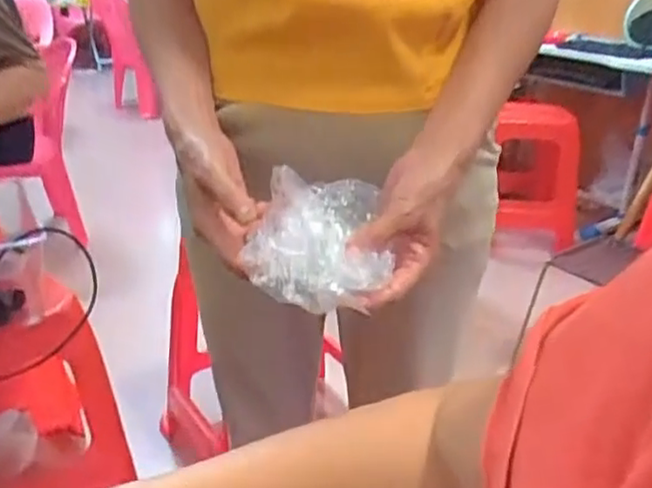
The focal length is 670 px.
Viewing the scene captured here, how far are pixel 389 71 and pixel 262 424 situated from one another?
44.0 centimetres

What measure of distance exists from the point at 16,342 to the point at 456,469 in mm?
833

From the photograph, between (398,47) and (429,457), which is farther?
(398,47)

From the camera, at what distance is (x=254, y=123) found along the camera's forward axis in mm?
584

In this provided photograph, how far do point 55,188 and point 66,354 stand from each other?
124.8 centimetres

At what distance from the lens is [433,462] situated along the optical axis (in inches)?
14.25

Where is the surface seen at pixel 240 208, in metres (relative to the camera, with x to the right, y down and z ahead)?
(-0.062, -0.026, 0.488)

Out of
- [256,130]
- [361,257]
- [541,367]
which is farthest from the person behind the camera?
[256,130]

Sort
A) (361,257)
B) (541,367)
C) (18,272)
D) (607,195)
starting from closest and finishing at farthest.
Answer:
(541,367) → (361,257) → (18,272) → (607,195)

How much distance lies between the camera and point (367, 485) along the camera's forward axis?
1.209 feet

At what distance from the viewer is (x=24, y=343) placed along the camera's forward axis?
100.9 centimetres

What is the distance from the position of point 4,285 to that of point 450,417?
893 millimetres

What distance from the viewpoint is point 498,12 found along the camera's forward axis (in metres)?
0.578

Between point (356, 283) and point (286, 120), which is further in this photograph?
point (286, 120)

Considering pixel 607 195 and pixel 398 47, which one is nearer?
pixel 398 47

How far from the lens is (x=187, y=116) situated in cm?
51.9

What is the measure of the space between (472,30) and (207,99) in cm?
23.3

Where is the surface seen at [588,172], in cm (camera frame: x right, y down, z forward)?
(99.4, -27.2, 254.7)

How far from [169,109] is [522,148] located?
1.775 m

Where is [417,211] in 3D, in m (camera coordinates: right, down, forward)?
(0.067, -0.024, 0.490)

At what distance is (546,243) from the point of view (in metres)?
2.412

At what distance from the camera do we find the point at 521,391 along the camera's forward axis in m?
0.250

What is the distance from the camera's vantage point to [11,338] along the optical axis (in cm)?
100.0
